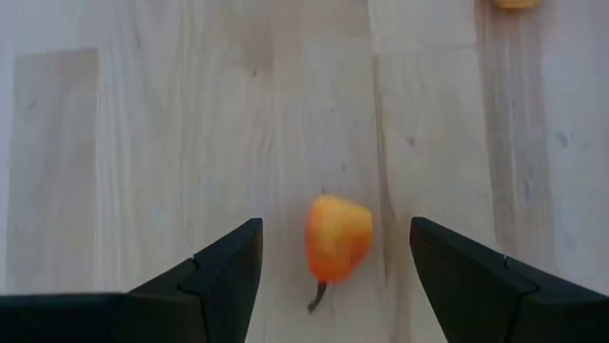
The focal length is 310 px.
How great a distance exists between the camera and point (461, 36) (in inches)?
5.32

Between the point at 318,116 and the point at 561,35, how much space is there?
109 millimetres

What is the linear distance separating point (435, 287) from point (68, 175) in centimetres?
17.3

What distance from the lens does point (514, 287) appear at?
60mm

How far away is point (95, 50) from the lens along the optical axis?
0.16m

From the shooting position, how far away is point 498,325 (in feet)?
0.21

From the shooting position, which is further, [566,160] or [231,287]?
[566,160]

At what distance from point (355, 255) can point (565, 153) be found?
0.10 m

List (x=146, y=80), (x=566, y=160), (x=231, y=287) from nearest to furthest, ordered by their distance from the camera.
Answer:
(x=231, y=287)
(x=566, y=160)
(x=146, y=80)

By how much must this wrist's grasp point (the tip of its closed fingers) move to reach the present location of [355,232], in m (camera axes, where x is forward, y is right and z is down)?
(0.005, 0.008, 0.003)

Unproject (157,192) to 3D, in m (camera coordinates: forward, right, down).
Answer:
(0.147, -0.072, 0.009)

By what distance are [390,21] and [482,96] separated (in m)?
0.05

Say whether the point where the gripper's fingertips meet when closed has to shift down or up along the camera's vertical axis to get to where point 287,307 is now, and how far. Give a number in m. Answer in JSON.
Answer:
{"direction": "down", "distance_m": 0.039}

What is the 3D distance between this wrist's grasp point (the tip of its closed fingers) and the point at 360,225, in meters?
0.01

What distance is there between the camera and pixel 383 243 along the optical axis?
133 millimetres

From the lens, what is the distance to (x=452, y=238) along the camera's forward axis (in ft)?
0.28

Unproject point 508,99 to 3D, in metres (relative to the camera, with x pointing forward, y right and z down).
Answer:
(0.131, 0.086, -0.032)

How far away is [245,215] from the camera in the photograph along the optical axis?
141 millimetres

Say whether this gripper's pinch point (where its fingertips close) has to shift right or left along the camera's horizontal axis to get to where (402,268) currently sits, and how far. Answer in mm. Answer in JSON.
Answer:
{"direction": "right", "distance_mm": 31}

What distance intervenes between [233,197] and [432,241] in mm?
89

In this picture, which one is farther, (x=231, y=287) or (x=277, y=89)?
(x=277, y=89)

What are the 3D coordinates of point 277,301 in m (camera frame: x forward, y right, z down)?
(0.136, -0.013, 0.056)

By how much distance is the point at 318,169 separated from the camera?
0.14 m

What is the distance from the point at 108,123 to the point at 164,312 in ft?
0.46

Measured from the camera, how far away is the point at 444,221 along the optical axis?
130 mm

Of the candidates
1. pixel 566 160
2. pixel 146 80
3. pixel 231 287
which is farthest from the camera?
pixel 146 80
